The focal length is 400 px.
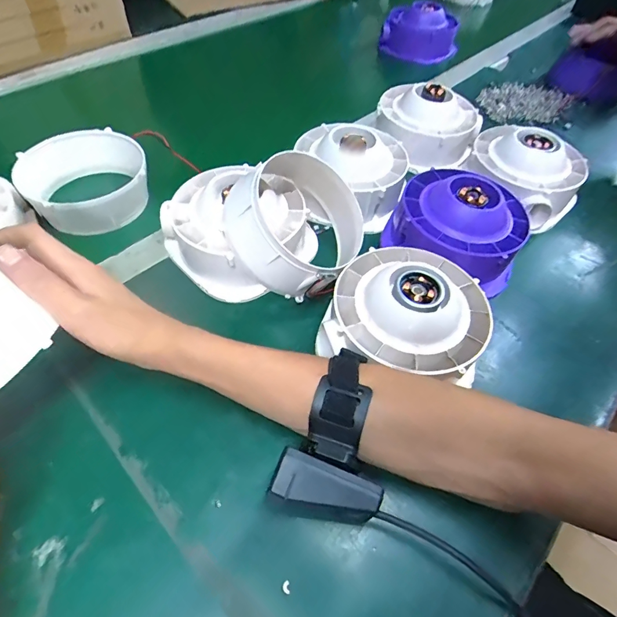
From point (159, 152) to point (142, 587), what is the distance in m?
0.422

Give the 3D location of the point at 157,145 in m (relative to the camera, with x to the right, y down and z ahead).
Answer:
(-0.176, -0.190, 0.465)

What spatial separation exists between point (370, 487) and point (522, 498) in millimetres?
89

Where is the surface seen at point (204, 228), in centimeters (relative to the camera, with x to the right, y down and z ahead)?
(-9.4, -7.2, 36.2)

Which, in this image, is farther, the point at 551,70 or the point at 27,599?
the point at 551,70

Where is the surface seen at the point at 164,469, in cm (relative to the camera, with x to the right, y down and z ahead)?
(-10.3, 11.5, 28.4)

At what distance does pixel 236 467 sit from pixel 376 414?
0.108 m

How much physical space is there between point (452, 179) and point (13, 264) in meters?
0.376

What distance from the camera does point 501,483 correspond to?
0.240 m

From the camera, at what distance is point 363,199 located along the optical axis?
0.421m

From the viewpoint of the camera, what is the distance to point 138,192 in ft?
1.408

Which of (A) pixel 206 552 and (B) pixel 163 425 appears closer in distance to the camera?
(A) pixel 206 552

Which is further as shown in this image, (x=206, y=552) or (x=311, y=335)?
(x=311, y=335)

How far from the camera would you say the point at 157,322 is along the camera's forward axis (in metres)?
0.290

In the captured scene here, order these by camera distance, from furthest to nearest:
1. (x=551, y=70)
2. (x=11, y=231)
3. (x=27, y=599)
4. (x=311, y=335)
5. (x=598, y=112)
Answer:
(x=551, y=70) > (x=598, y=112) > (x=311, y=335) > (x=11, y=231) > (x=27, y=599)

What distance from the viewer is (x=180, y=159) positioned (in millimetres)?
462

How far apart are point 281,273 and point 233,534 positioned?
7.69 inches

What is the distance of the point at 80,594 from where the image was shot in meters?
0.240

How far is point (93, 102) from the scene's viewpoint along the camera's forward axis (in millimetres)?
692

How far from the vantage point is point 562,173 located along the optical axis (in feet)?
1.483

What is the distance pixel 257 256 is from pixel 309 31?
112.1cm

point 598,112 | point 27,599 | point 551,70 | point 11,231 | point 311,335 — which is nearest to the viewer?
point 27,599

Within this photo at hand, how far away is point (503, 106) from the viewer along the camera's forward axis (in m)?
0.619
